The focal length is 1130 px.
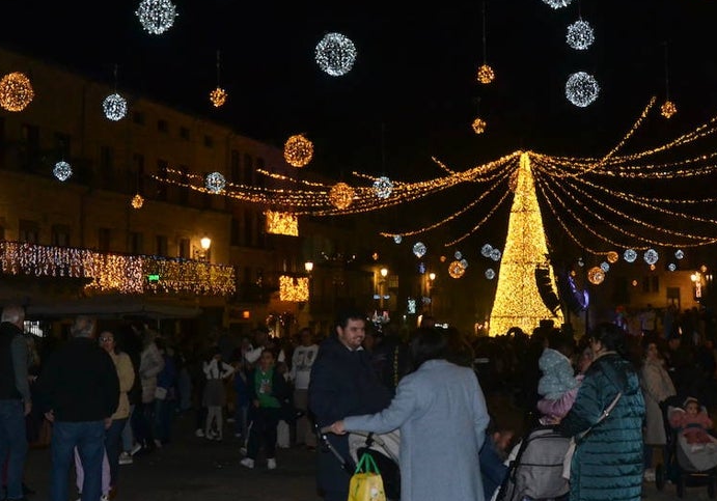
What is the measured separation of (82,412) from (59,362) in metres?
0.47

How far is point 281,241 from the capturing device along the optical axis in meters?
56.6

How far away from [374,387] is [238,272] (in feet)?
146

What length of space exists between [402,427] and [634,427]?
162 centimetres

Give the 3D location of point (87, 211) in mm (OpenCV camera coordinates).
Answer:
(-9550, -1385, 39410)

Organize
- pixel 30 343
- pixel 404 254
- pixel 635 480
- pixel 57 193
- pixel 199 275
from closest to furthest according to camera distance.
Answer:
pixel 635 480 → pixel 30 343 → pixel 57 193 → pixel 199 275 → pixel 404 254

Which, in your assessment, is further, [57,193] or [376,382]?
[57,193]

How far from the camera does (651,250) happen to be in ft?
129

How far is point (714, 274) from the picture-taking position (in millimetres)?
69957

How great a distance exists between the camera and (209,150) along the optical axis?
48.0 meters

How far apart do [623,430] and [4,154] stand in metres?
29.9

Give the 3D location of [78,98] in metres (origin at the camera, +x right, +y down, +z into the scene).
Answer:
(-9.69, -5.27, 38.50)

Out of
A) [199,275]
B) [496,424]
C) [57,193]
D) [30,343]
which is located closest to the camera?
[30,343]

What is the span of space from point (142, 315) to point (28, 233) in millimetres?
12983

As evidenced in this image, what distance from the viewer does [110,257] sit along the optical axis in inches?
1529

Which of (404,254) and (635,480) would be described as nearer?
(635,480)

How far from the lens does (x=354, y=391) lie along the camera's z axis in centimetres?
743

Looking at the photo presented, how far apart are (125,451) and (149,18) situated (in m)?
5.71

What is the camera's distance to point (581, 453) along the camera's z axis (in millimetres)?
7287

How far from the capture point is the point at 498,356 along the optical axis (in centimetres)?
2351

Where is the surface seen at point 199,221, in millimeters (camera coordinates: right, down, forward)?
(-6743, -1232, 47730)

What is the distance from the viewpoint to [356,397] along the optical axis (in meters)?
7.42

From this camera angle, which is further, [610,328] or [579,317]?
[579,317]
